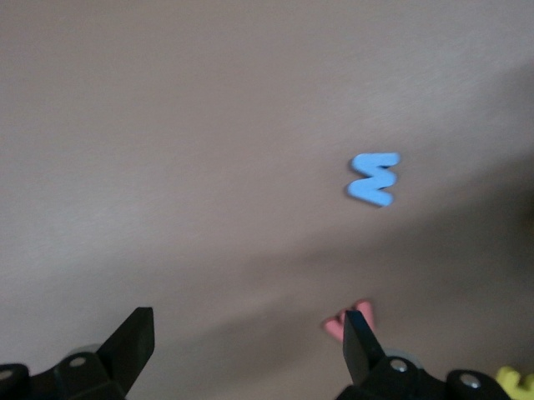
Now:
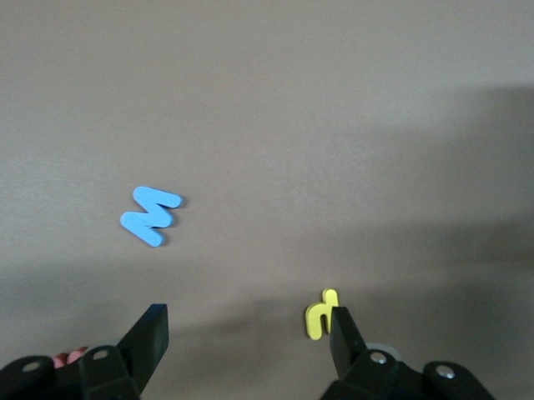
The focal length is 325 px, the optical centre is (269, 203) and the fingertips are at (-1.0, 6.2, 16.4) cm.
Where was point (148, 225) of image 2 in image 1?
[376, 187]
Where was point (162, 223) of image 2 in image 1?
[387, 183]
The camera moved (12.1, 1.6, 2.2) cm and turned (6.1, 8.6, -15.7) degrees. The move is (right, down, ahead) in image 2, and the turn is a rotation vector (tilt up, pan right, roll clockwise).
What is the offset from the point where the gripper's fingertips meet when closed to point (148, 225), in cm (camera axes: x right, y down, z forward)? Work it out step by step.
In image 1: (376, 187)
Lens distortion: small
Corrected for the turn = (376, 187) rotated by (-6.1, -8.6, 15.7) degrees = (321, 243)
Parallax in x = 321 - 148 = 173 px
Pixels from centre = 321 - 269 = 52 px
Depth = (focal length * move right - pixels from centre * move ahead) / parallax = (325 * 12.1 - 52 * 2.2) / 173 = (3932.5 - 114.4) / 173 = 3818.1 / 173 = 22.1 cm
Right of the camera = (x - centre x) * depth / focal length = (148 - 269) * 22.1 / 325 = -8.2 cm
Down from the camera = (y - centre y) * depth / focal length = (225 - 203) * 22.1 / 325 = 1.5 cm
From the fingertips = (right, down, depth) - fingertips = (-8.2, 1.5, 22.1) - (-1.0, 6.2, 16.4) = (-7.2, -4.7, 5.7) cm
Would closing now pinch that exact spot? no
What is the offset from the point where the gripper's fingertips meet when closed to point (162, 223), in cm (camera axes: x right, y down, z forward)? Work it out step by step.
In image 1: (387, 183)
Lens distortion: small
Corrected for the turn = (387, 183) rotated by (-6.1, -8.6, 15.7) degrees = (331, 242)
Parallax in x = 331 - 162 = 169 px
Pixels from centre = 331 - 269 = 62 px
Depth = (focal length * move right - pixels from centre * move ahead) / parallax = (325 * 12.1 - 62 * 2.2) / 169 = (3932.5 - 136.4) / 169 = 3796.1 / 169 = 22.5 cm
Right of the camera = (x - centre x) * depth / focal length = (162 - 269) * 22.5 / 325 = -7.4 cm
Down from the camera = (y - centre y) * depth / focal length = (223 - 203) * 22.5 / 325 = 1.4 cm
From the fingertips = (right, down, depth) - fingertips = (-7.4, 1.4, 22.5) - (-1.0, 6.2, 16.4) = (-6.4, -4.8, 6.1) cm
Would closing now pinch that exact spot? no
